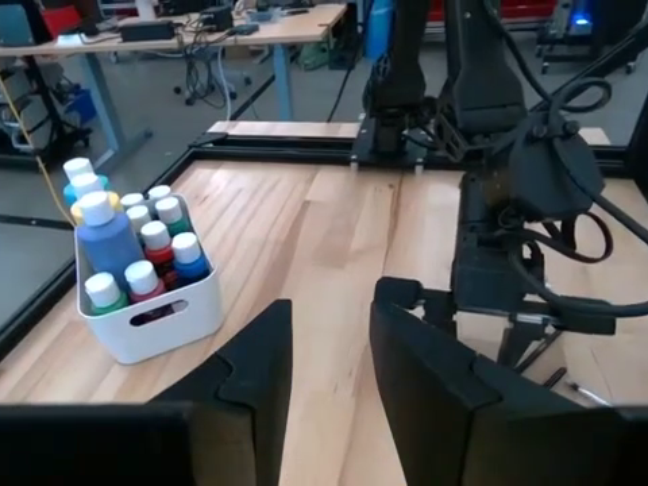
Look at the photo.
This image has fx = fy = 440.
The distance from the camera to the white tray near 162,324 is 16.9 in.
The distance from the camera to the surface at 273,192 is 27.9 in.
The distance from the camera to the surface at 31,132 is 102.3 in.
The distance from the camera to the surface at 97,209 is 15.4 in.
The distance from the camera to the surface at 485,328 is 18.2 in.
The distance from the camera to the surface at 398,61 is 24.4 in.
